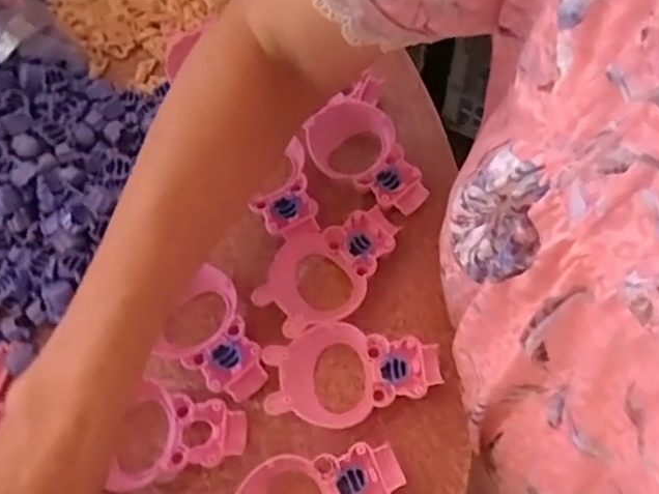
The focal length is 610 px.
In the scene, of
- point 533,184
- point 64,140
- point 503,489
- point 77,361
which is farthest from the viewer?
point 64,140

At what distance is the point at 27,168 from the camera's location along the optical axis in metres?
0.406

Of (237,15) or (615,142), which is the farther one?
(237,15)

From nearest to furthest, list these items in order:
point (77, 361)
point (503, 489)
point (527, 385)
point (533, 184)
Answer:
point (533, 184) < point (77, 361) < point (527, 385) < point (503, 489)

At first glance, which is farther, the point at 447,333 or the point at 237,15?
the point at 447,333

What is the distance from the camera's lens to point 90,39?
49.8cm

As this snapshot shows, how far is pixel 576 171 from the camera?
228 mm

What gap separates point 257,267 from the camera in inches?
16.43

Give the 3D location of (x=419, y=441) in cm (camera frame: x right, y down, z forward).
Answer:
(5.4, 11.7, 36.5)

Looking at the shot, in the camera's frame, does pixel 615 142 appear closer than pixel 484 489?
Yes

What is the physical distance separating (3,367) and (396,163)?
28.3cm

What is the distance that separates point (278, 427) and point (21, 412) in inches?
5.66

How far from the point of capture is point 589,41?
8.42 inches

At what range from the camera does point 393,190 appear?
0.426 m

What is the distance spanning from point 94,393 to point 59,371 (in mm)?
19

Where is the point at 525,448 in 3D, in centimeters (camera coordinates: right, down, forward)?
(11.0, 11.3, 33.5)

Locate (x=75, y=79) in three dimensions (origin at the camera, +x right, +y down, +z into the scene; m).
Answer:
(-0.186, -0.124, 0.464)

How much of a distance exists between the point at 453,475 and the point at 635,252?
0.634 feet

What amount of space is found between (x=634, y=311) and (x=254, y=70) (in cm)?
21.2

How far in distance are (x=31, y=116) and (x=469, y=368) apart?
34.5 cm

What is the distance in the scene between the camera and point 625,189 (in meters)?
0.211

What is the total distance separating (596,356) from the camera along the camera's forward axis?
0.847ft

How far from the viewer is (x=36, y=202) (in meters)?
0.410
